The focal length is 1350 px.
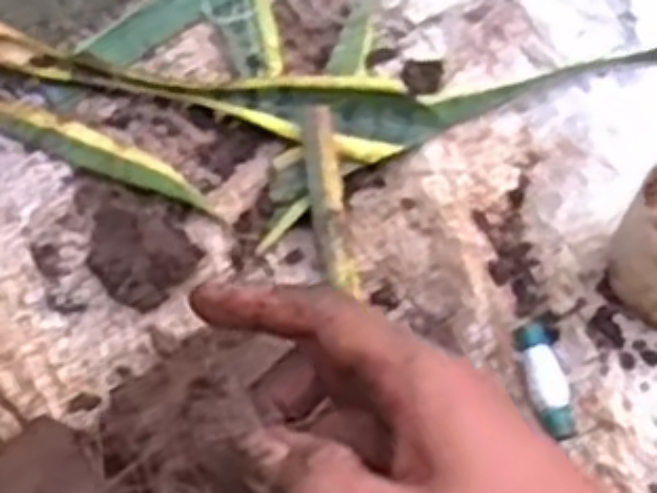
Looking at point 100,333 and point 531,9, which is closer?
point 100,333

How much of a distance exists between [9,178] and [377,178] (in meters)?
0.192

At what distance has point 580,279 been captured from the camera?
0.693m

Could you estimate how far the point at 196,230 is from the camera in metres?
0.697

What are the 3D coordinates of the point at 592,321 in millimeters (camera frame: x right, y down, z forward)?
(135, 38, 686)

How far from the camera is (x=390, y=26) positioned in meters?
0.752

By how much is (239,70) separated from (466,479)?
1.361 ft

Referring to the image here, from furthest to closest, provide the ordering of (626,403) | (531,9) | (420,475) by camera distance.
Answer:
1. (531,9)
2. (626,403)
3. (420,475)

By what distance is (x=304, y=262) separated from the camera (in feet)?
2.275

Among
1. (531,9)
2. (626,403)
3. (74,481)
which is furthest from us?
(531,9)

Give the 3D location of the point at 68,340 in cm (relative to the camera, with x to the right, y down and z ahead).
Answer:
(-13.0, 4.7, 67.2)

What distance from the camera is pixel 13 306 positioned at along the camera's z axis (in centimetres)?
67.1

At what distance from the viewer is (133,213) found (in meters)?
0.698

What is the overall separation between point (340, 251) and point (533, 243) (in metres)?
0.102

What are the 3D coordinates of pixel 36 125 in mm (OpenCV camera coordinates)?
(-154, -64, 712)

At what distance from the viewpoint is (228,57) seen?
739 millimetres

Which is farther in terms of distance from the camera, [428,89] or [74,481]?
[428,89]

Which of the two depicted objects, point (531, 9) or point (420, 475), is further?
point (531, 9)

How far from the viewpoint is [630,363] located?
0.684m

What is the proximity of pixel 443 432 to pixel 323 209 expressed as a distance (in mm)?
334

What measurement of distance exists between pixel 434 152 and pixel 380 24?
3.54 inches

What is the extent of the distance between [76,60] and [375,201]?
0.174 m

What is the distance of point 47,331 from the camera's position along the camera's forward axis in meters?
0.674
